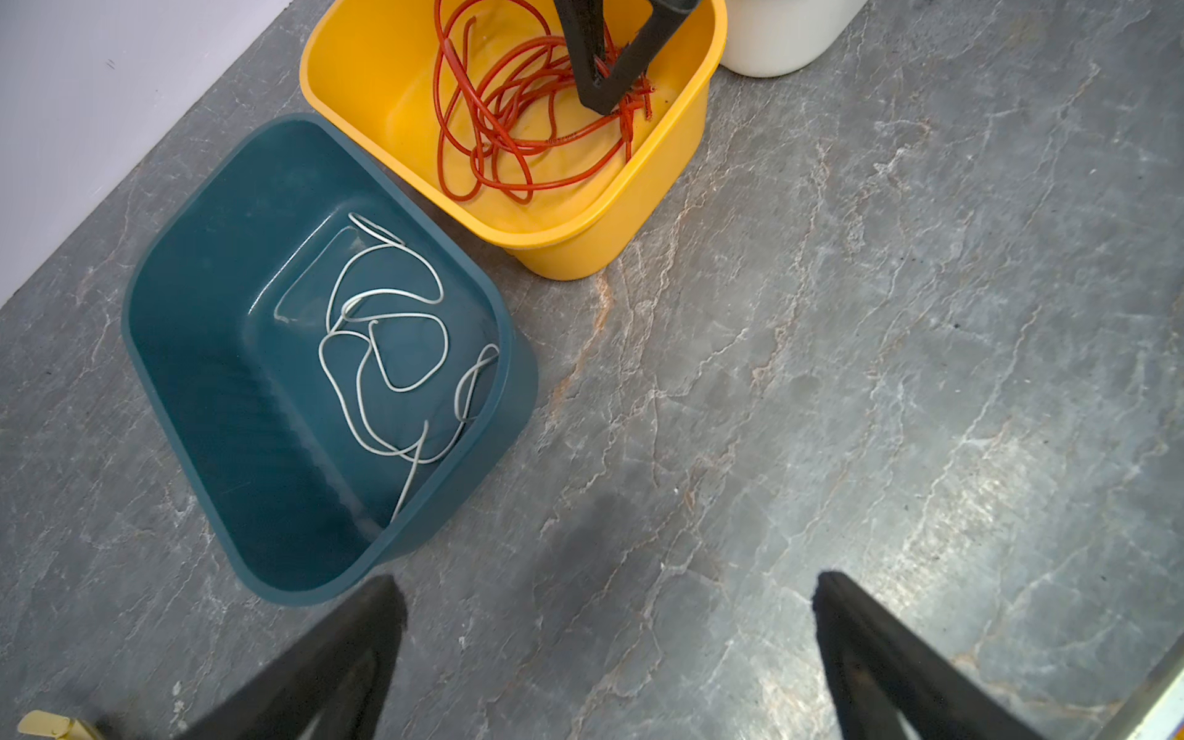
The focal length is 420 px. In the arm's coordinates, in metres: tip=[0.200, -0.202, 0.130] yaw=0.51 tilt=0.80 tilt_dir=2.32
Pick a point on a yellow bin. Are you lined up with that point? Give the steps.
Yellow bin: at (367, 60)
Where the gripper would land if lowered vertically: (653, 551)
Gap right in the picture: about -0.179 m
Gap up in the picture: about 0.295 m
Picture right, in the arm's axes = (cos(yaw), sin(yaw)) = (cos(0.51), sin(0.51)) = (0.873, 0.488)
Picture up, in the arm's axes = (-sin(yaw), cos(yaw)) = (-0.488, 0.873)
Move = gap right * picture right + gap up * picture up = -0.179 * (0.873, 0.488) + 0.295 * (-0.488, 0.873) = (-0.300, 0.170) m
Target = tip + move = (0.200, -0.202) + (-0.300, 0.170) = (-0.100, -0.032) m
Distance to move = sqrt((-0.300)^2 + 0.170^2) = 0.345 m
Lined up (within 0.02 m)? 0.345 >= 0.02, so no
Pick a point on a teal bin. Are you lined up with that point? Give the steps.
Teal bin: at (240, 268)
Where the gripper would land if lowered vertically: (653, 551)
Gap right in the picture: about -0.270 m
Gap up in the picture: about 0.166 m
Picture right, in the arm's axes = (cos(yaw), sin(yaw)) = (cos(0.51), sin(0.51)) = (0.873, 0.488)
Picture up, in the arm's axes = (-sin(yaw), cos(yaw)) = (-0.488, 0.873)
Move = gap right * picture right + gap up * picture up = -0.270 * (0.873, 0.488) + 0.166 * (-0.488, 0.873) = (-0.317, 0.013) m
Target = tip + move = (0.200, -0.202) + (-0.317, 0.013) = (-0.117, -0.189) m
Distance to move = sqrt((-0.317)^2 + 0.013^2) = 0.317 m
Lined up (within 0.02 m)? 0.317 >= 0.02, so no
